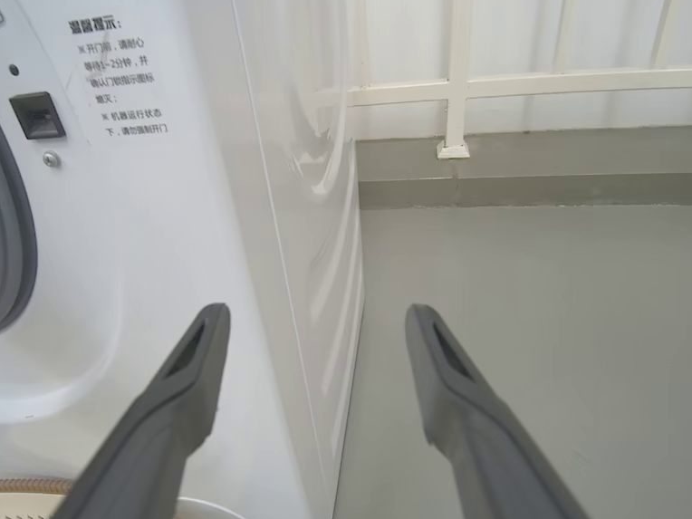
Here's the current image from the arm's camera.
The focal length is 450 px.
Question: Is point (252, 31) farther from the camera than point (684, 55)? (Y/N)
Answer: N

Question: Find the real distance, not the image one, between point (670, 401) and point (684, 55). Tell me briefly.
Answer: Just about 71.4 centimetres.

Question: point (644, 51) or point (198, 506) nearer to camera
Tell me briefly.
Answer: Looks like point (198, 506).

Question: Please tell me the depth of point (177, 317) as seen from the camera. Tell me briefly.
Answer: 23.5 centimetres from the camera.

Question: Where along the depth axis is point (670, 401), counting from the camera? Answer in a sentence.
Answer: Its depth is about 55.4 centimetres.

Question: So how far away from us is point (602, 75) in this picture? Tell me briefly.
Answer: 87.1 centimetres, roughly.

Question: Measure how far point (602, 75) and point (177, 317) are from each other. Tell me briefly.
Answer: Close to 94.3 centimetres.

